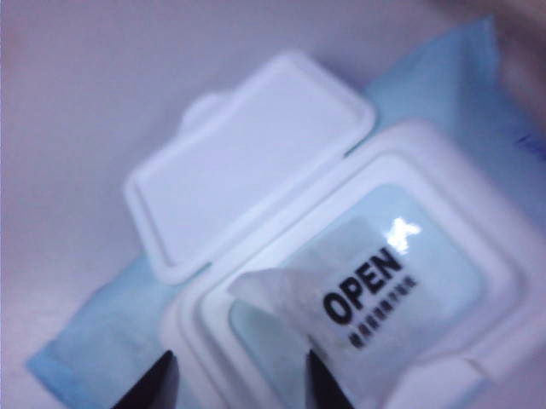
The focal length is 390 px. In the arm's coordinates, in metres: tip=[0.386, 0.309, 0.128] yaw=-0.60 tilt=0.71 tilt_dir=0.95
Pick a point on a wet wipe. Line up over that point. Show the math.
Wet wipe: pixel (281, 294)
Spot straight below the gripper: (250, 329)
Gap right in the image: about 0.010 m
Gap up in the image: about 0.012 m
Image right, in the arm's axes = (cos(yaw), sin(yaw)) = (cos(-0.60), sin(-0.60)) = (0.825, -0.565)
Image up, in the arm's axes = (-sin(yaw), cos(yaw)) = (0.565, 0.825)
Move = gap right * image right + gap up * image up = 0.010 * (0.825, -0.565) + 0.012 * (0.565, 0.825) = (0.015, 0.004) m
Target = tip + move = (0.386, 0.309) + (0.015, 0.004) = (0.401, 0.313) m
Distance to move = sqrt(0.015^2 + 0.004^2) = 0.016 m
Lined up before the move (within 0.02 m)? 0.016 < 0.02, so yes
